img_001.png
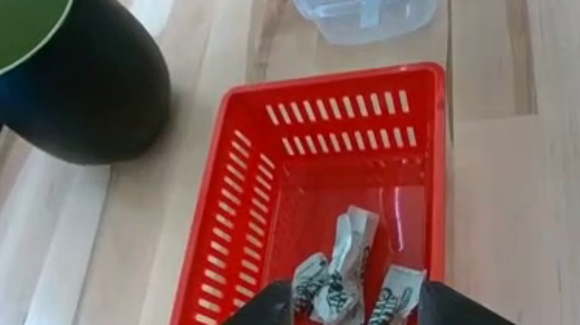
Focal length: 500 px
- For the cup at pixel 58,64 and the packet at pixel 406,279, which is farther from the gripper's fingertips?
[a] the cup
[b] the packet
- [a]
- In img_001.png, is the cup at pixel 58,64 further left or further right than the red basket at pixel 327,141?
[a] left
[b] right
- [a]
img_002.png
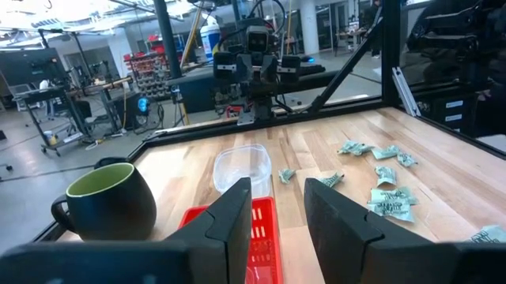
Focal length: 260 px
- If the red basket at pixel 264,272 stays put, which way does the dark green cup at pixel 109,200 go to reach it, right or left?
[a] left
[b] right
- [b]
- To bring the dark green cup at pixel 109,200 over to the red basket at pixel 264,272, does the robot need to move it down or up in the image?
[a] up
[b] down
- [b]
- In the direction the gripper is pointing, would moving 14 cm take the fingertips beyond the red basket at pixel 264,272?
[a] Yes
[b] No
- [a]
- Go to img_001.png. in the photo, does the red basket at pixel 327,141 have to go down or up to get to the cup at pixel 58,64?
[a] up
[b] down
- [a]
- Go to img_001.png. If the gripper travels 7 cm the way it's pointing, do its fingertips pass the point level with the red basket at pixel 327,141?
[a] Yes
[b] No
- [b]
